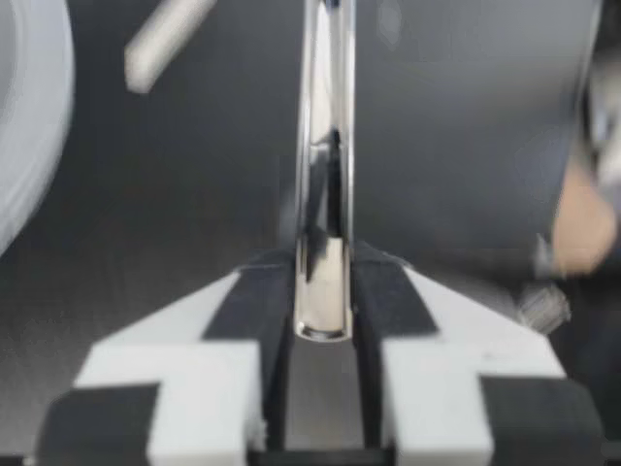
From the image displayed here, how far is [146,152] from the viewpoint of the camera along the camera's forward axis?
0.272 m

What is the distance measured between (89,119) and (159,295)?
0.260 feet

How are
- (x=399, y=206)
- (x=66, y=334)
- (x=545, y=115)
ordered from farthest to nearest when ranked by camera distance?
(x=545, y=115) → (x=399, y=206) → (x=66, y=334)

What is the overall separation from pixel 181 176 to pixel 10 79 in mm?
78

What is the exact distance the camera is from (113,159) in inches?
10.29

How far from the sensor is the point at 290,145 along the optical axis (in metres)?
0.328

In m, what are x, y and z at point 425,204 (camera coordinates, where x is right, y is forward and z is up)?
(0.061, 0.393, 0.016)

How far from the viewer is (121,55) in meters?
0.274

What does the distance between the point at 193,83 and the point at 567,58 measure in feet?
1.302

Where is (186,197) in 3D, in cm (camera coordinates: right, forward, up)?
(-6.5, 28.0, 1.4)

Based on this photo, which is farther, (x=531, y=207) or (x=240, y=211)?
(x=531, y=207)

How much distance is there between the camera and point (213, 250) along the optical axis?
0.930 ft

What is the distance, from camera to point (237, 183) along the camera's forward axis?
300 millimetres

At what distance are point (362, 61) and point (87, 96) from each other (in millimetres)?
179

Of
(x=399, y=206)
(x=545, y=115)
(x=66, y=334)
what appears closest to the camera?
(x=66, y=334)

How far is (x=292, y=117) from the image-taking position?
334mm

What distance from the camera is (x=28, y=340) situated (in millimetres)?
228

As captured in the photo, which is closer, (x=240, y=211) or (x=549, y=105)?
(x=240, y=211)

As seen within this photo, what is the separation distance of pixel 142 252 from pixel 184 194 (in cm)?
3.5

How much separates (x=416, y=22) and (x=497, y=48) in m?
0.095

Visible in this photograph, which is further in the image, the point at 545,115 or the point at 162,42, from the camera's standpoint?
the point at 545,115

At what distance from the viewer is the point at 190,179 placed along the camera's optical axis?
28.4 cm

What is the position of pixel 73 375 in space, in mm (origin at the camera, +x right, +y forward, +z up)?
(-98, 236, -56)
